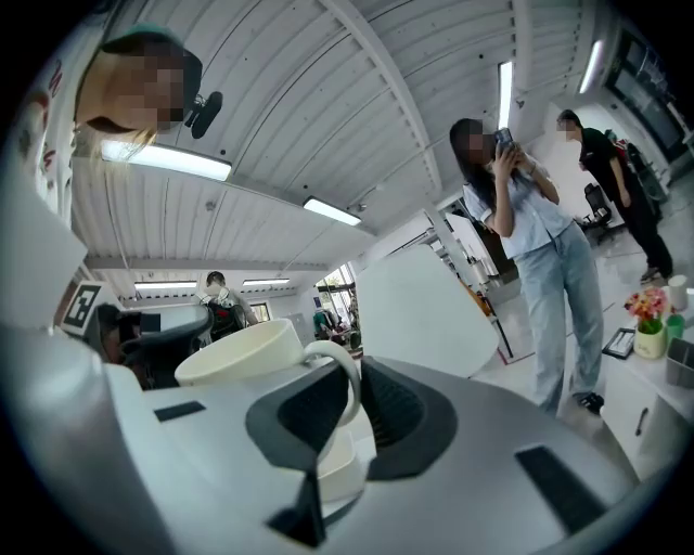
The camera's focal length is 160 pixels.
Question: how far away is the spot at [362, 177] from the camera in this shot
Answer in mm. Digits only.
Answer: 2397

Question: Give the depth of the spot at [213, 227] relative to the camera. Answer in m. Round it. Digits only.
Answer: 2.00

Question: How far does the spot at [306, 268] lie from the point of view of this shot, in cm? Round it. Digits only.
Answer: 447

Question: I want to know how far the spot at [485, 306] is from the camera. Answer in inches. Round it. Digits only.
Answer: 53

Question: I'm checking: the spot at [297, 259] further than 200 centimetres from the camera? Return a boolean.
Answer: True

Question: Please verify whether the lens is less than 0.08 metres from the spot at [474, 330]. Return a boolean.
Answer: False

